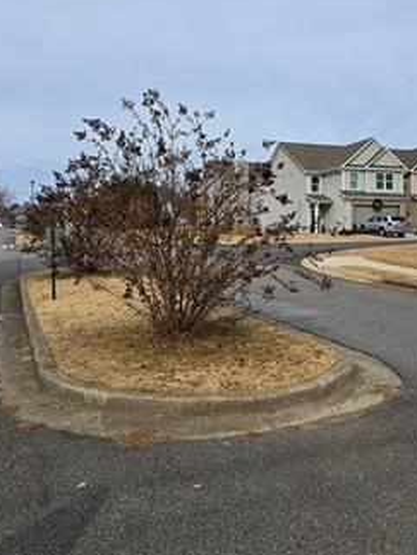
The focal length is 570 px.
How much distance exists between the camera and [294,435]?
4.41m

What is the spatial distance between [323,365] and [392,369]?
38.4 inches

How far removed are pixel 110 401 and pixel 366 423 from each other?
2.10 m

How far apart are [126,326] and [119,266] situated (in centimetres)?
138

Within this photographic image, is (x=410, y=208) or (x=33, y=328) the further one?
(x=410, y=208)

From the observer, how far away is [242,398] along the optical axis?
481cm

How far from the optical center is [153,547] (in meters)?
3.00

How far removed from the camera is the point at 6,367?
645 centimetres

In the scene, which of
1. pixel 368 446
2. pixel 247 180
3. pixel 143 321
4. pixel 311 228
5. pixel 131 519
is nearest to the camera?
pixel 131 519

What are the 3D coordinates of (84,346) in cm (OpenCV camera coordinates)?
(-137, 75, 655)

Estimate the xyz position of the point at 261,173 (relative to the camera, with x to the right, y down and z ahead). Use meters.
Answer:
(0.57, -1.11, 5.87)

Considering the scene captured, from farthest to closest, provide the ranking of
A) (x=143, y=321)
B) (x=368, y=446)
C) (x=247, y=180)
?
(x=143, y=321) → (x=247, y=180) → (x=368, y=446)

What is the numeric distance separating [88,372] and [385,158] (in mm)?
46204

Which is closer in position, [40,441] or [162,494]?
[162,494]

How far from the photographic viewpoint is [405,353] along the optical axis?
6909mm

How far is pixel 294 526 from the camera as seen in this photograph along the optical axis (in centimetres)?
316

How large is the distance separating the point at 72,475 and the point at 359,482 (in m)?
1.82

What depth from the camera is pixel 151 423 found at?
4.59 metres

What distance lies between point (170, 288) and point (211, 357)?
86 cm

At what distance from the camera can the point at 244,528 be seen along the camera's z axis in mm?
3155

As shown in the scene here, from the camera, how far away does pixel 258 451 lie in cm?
413

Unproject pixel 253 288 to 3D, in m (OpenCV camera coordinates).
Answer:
(1.04, 0.21, 12.92)
